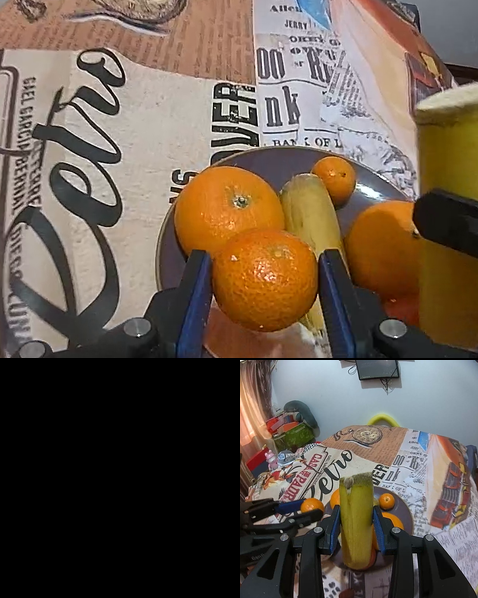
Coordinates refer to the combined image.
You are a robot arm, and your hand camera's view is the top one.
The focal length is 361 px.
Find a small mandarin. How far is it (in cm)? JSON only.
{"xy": [335, 174], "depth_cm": 24.7}
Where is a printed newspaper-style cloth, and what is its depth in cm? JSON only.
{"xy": [62, 154], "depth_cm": 22.4}
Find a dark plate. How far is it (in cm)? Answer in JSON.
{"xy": [368, 185], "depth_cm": 26.7}
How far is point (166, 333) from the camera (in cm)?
7.7
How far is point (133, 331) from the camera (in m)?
0.073
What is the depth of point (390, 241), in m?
0.189
